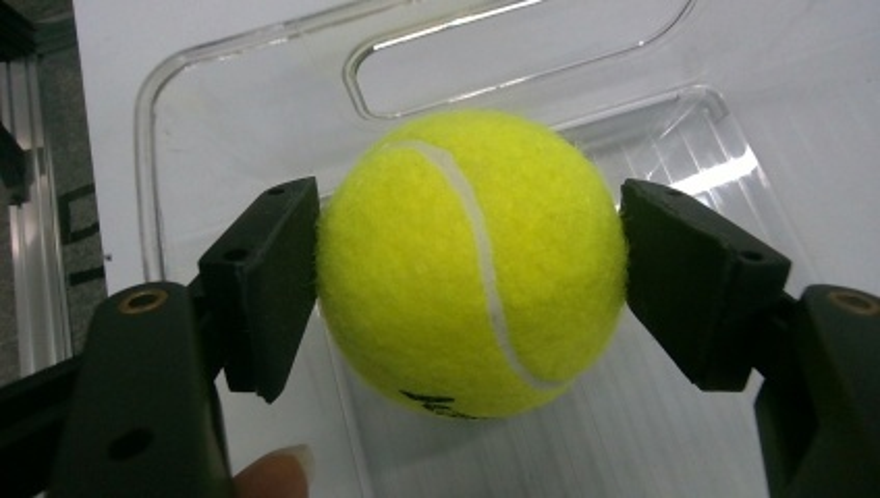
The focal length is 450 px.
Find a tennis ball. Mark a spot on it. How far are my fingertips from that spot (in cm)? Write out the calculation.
Where the fingertips would meet: pixel (460, 229), depth ≈ 10.8 cm
Tennis ball: pixel (472, 247), depth ≈ 6.4 cm
Forward = object depth - fingertip depth = 6.4 - 10.8 = -4.4 cm
Right of the fingertips ≈ 0.0 cm
Down from the fingertips ≈ 0.4 cm
Distance = sqrt(forward^2 + right^2 + down^2) = sqrt((-4.4)^2 + 0.0^2 + 0.4^2) = 4.4 cm
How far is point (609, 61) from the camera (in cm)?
15.8
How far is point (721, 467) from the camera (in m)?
0.124
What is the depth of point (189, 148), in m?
0.161
